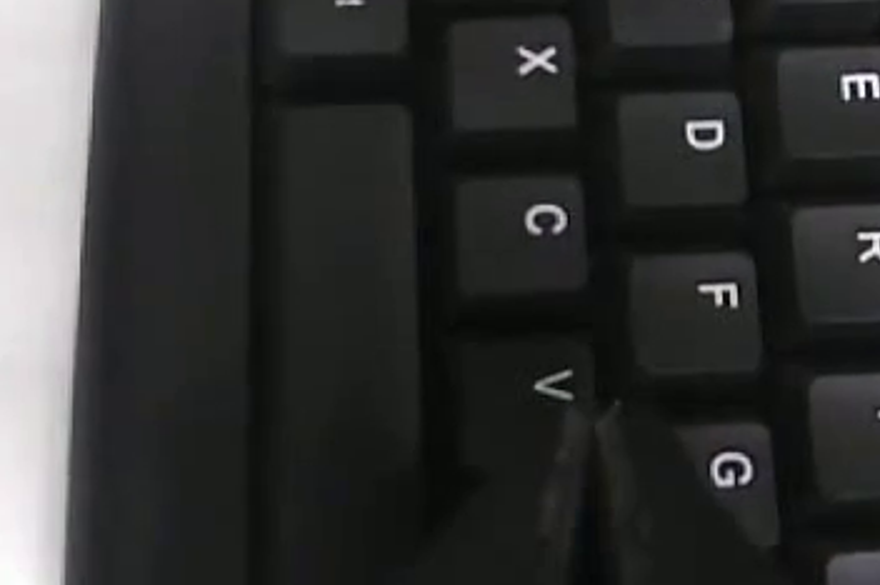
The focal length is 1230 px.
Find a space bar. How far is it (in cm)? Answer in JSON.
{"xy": [338, 271], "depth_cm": 13.6}
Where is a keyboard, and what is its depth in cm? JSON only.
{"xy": [761, 51], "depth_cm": 14.5}
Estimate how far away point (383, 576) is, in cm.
12.9
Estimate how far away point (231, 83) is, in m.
0.143
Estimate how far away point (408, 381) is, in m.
0.133
